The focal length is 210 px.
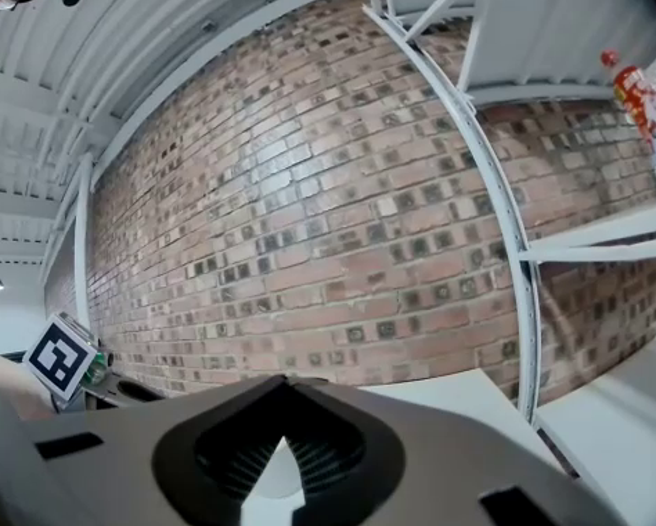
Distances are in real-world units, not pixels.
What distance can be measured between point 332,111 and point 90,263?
2.081 m

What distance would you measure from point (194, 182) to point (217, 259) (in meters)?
0.371

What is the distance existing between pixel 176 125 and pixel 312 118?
789 mm

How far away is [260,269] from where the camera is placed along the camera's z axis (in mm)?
620

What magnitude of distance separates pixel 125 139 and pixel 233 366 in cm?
177.3

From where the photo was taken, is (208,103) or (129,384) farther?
(208,103)

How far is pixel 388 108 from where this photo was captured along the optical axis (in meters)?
0.549

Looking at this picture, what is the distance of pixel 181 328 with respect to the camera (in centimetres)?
70.0

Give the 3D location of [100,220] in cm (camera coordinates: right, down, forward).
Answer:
(-173.0, -36.6, 102.4)

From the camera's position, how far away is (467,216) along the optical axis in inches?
19.32

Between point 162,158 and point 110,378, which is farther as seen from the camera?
point 162,158

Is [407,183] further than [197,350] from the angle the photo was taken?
No

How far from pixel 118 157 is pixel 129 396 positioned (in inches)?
72.89

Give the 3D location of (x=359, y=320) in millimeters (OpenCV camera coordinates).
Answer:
(83, 148, 539)

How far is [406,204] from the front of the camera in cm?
52.9

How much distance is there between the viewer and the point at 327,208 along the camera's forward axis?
0.578 meters

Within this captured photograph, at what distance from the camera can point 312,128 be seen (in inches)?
23.79

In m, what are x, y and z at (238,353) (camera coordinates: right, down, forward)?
(-0.294, 0.309, 0.623)

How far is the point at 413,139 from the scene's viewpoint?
53.0 cm

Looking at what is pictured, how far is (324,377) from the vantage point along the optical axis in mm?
551

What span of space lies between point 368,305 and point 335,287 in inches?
3.86

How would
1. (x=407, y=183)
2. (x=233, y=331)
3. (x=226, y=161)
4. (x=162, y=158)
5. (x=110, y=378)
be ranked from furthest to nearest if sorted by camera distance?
1. (x=162, y=158)
2. (x=226, y=161)
3. (x=233, y=331)
4. (x=407, y=183)
5. (x=110, y=378)

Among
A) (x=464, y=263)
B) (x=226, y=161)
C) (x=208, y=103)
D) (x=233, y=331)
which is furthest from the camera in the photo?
(x=208, y=103)
